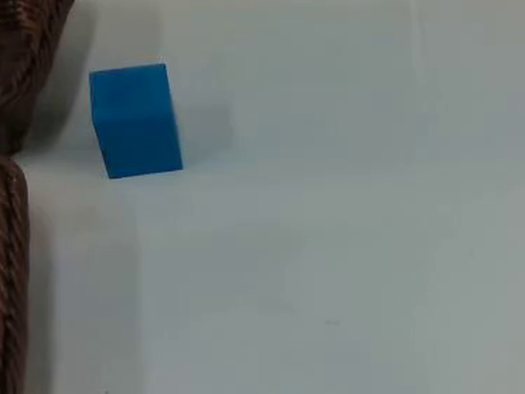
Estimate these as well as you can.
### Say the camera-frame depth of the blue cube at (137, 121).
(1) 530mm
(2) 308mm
1

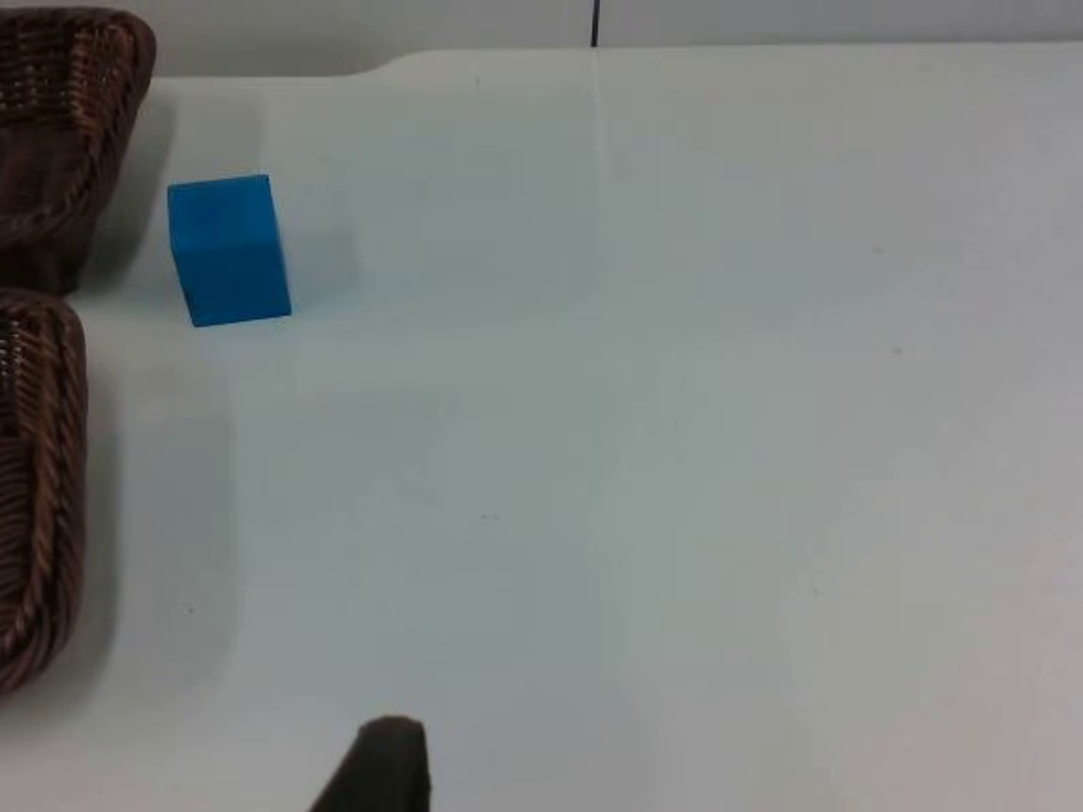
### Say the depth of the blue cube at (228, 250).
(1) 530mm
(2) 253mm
1

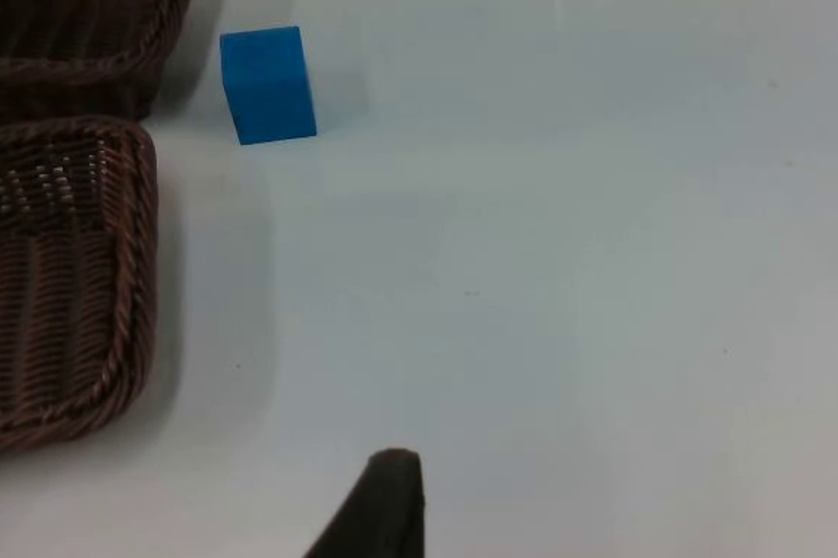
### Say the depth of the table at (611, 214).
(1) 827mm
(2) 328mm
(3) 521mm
3

